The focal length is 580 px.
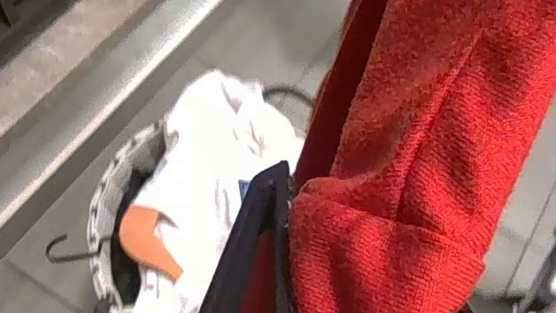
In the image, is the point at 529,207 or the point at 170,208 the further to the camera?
the point at 529,207

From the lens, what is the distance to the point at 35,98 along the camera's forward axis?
90.9 centimetres

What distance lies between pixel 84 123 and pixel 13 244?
0.27 meters

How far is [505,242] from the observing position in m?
1.14

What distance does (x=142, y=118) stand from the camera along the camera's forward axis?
1.23 metres

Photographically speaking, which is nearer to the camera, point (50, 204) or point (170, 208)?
point (170, 208)

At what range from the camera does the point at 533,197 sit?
1.20 m

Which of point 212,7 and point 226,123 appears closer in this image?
point 226,123

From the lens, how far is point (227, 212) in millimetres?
777

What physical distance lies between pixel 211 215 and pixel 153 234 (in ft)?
0.27

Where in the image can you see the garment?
(413, 146)

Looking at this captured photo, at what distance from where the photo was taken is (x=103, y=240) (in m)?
0.76

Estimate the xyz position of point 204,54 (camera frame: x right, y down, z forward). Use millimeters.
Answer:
(-167, -225, 1314)

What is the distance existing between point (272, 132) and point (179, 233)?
187mm

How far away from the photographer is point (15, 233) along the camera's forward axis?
106.0 cm

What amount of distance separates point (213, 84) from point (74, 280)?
0.48 metres

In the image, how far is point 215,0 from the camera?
4.264 feet

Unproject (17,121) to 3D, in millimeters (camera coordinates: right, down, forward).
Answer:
(-402, -52, 887)
